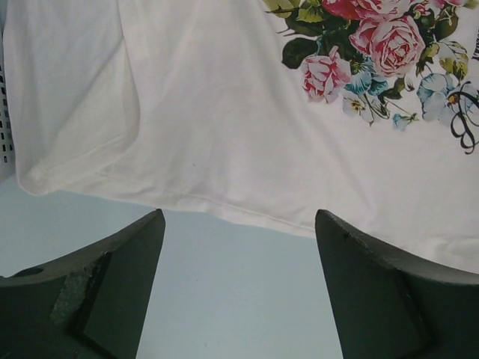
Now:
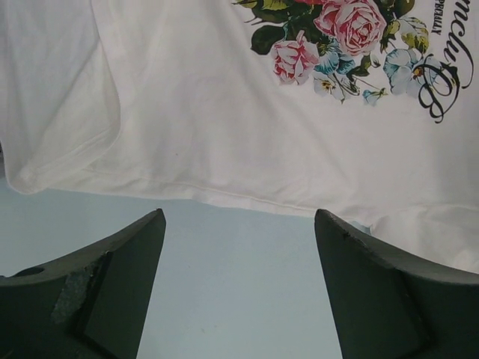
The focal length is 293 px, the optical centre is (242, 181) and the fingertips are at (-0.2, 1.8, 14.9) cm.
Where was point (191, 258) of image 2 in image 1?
[201, 273]
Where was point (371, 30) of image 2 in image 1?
[408, 51]
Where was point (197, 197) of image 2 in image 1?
[212, 212]
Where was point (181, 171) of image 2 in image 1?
[197, 182]
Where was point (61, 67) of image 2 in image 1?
[81, 65]
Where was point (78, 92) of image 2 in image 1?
[96, 92]
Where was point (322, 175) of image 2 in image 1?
[342, 198]
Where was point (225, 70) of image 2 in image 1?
[252, 82]
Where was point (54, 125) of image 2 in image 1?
[69, 125]
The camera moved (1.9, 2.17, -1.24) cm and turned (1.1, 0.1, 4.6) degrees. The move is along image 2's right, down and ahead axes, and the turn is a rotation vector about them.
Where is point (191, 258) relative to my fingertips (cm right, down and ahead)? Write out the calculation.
Match in image 1: (201, 273)
Lens distortion: small
Without the rotation = (201, 273) rotated by (-1.1, -0.1, -4.6) degrees = (208, 282)
Disparity in y = 282 - 258 = 24 px
Pixels from centre = 282 - 181 = 101 px
Depth = (focal length * move down - pixels from centre * move ahead) / disparity = (293 * 2.17 - 101 * (-1.24)) / 24 = (635.81 - (-125.24)) / 24 = 761.05 / 24 = 31.7 cm
Right of the camera = (x - centre x) * depth / focal length = (191 - 242) * 31.7 / 293 = -5.5 cm
Down from the camera = (y - centre y) * depth / focal length = (258 - 181) * 31.7 / 293 = 8.3 cm
Offset = (right, down, depth) - fingertips = (-5.5, 8.3, 31.7) - (-0.2, 1.8, 14.9) = (-5.3, 6.5, 16.8) cm
Between the fingers? no
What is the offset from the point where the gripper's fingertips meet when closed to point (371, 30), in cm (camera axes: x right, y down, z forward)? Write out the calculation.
Match in image 1: (408, 51)
Lens distortion: small
Without the rotation = (408, 51) rotated by (-1.1, -0.1, -4.6) degrees = (395, 45)
Disparity in x = 395 - 371 = 24 px
Pixels from centre = 395 - 242 = 153 px
Depth = (focal length * move right - pixels from centre * move ahead) / disparity = (293 * 1.9 - 153 * (-1.24)) / 24 = (556.7 - (-189.72)) / 24 = 746.42 / 24 = 31.1 cm
Right of the camera ~ 13.9 cm
Down from the camera ~ -16.3 cm
Offset = (right, down, depth) - fingertips = (13.9, -16.3, 31.1) - (-0.2, 1.8, 14.9) = (14.1, -18.1, 16.2) cm
Between the fingers? no
